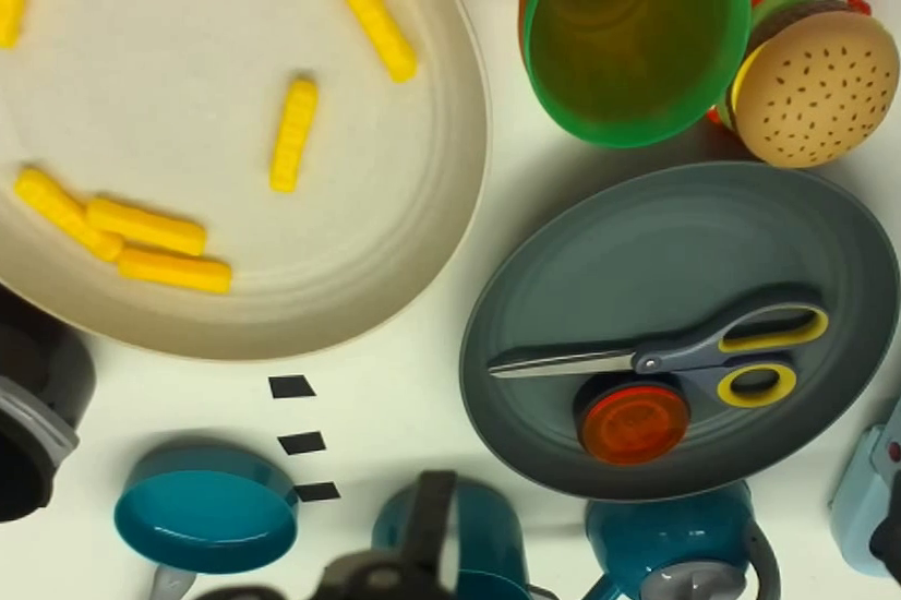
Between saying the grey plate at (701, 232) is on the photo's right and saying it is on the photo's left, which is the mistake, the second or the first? The second.
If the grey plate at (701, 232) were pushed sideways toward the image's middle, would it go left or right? Left.
